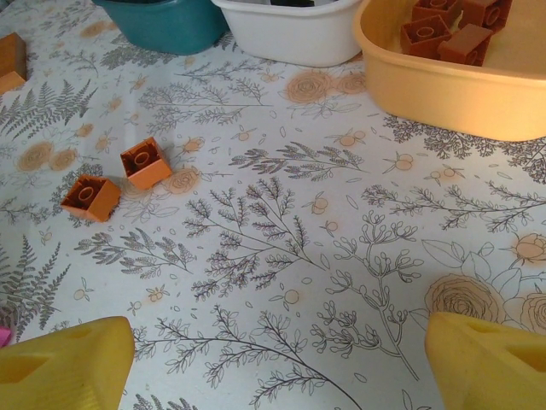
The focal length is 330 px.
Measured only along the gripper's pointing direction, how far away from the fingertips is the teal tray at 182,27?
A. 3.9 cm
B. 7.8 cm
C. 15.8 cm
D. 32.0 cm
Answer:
D.
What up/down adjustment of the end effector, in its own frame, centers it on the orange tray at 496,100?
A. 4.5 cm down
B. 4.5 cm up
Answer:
B.
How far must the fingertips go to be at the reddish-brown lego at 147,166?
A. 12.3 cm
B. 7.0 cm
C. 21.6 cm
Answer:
C.
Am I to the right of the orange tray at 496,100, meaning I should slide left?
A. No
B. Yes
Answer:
A.
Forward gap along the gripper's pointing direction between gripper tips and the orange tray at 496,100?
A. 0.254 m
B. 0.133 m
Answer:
B.
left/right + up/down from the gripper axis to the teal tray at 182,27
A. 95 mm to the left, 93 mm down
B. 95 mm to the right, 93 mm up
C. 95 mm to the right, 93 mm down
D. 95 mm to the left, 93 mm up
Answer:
D.
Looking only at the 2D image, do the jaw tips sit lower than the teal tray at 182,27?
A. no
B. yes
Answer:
B.
